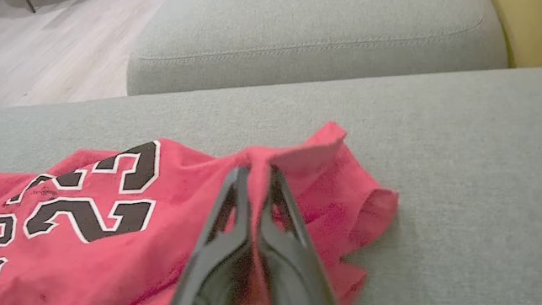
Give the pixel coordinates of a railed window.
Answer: I can't see the railed window here.
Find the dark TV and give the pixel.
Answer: I can't tell, because I don't see any dark TV.
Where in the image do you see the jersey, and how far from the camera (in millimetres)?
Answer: (45, 262), 226mm
